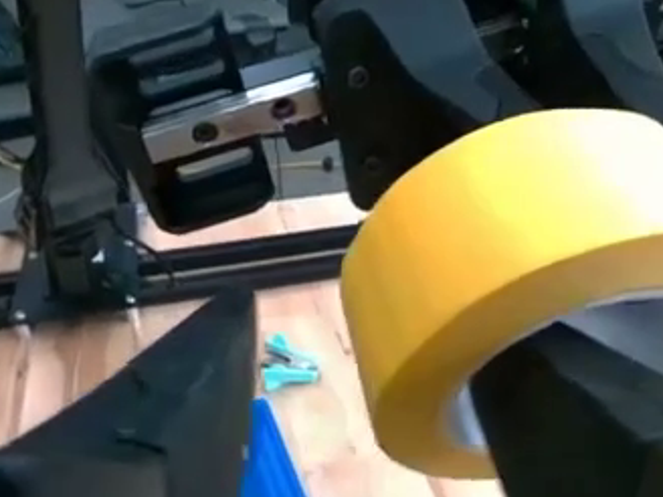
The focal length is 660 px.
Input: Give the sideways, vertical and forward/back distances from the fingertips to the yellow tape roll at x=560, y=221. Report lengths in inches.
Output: Move the gripper 0.8 inches right, 1.0 inches up and 0.9 inches back.
